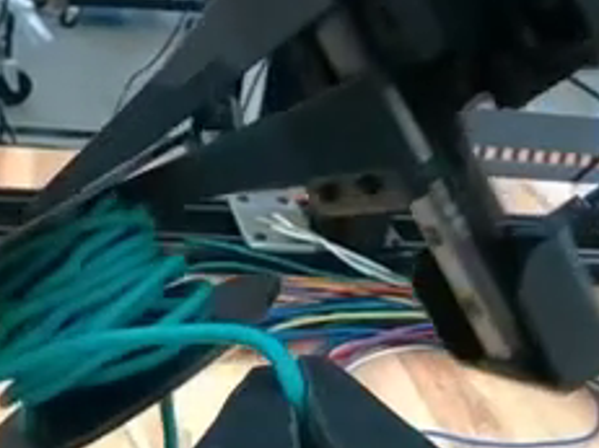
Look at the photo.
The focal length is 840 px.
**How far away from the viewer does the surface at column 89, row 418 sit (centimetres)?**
Around 14.6 cm.

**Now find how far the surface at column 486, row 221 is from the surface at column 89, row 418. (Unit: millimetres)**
Estimated: 99 mm.

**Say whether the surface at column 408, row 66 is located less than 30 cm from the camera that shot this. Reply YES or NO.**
YES

